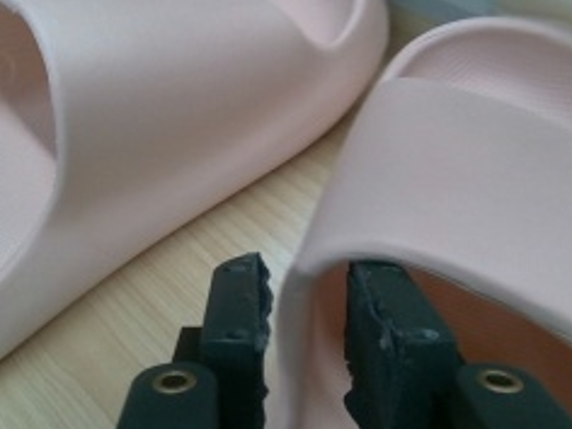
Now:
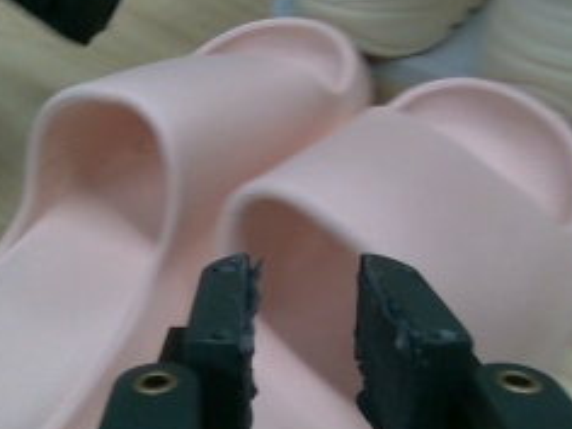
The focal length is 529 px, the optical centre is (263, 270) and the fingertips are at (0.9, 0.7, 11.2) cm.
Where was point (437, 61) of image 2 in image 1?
out of view
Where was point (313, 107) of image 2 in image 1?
[282, 61]
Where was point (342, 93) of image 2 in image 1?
[336, 48]
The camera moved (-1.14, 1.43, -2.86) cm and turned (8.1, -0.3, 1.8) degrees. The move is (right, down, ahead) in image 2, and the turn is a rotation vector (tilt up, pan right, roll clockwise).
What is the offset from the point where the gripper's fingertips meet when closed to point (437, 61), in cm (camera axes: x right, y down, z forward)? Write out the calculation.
Same point in image 1: out of view, so can't triangulate
Depth by eye: about 26.2 cm
Right of the camera = (x - centre x) * depth / focal length = (437 - 263) * 26.2 / 529 = 8.6 cm
Down from the camera = (y - centre y) * depth / focal length = (61 - 270) * 26.2 / 529 = -10.4 cm
Offset = (right, down, depth) - fingertips = (8.6, -10.4, 26.2) - (0.9, 0.7, 11.2) = (7.7, -11.1, 15.0) cm
Is that point where the fingertips would close? no
